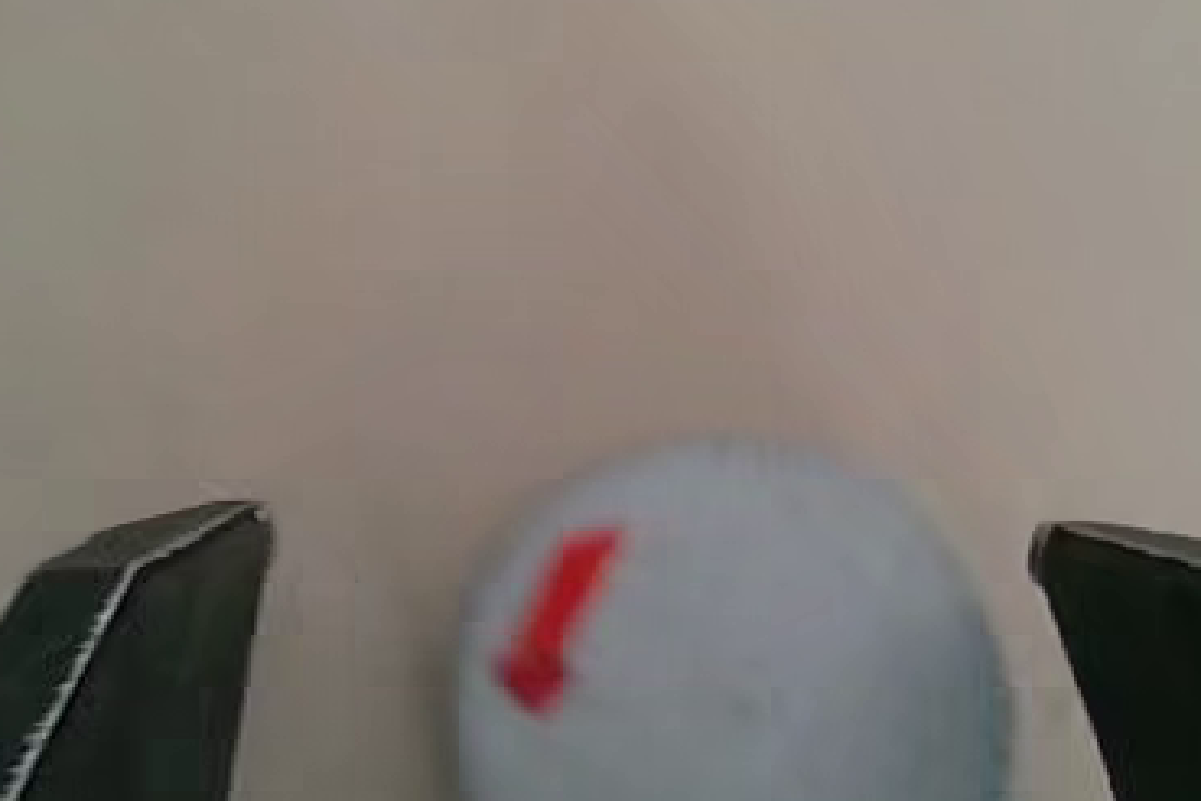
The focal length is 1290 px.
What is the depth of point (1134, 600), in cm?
8.8
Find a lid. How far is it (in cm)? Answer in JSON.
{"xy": [743, 727], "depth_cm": 10.9}
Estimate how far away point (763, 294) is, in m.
0.135
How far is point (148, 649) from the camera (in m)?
0.075
